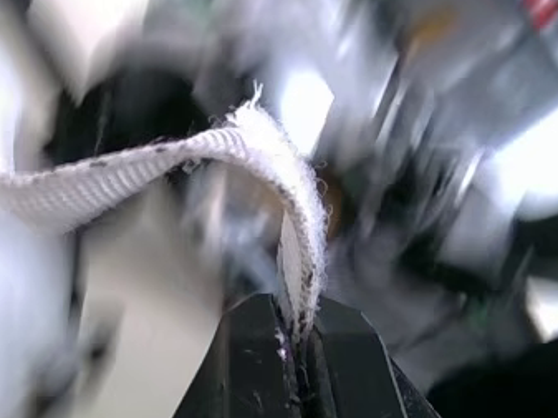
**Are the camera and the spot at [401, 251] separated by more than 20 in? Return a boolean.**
False

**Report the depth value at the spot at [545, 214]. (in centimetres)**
Maybe 38.0 cm.

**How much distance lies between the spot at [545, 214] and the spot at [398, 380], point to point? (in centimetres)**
33.9 cm

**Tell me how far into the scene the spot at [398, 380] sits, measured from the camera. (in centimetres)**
I'd estimate 7.0 cm.

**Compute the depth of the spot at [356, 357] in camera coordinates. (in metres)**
Roughly 0.071 m from the viewpoint.

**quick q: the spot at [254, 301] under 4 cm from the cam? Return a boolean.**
False

